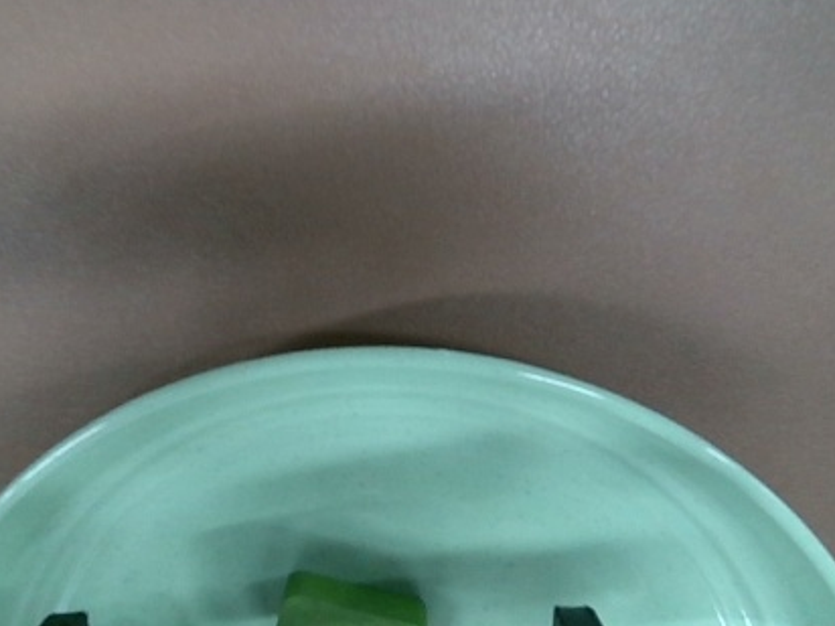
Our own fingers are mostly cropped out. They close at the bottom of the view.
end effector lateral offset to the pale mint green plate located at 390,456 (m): 0.014 to the right
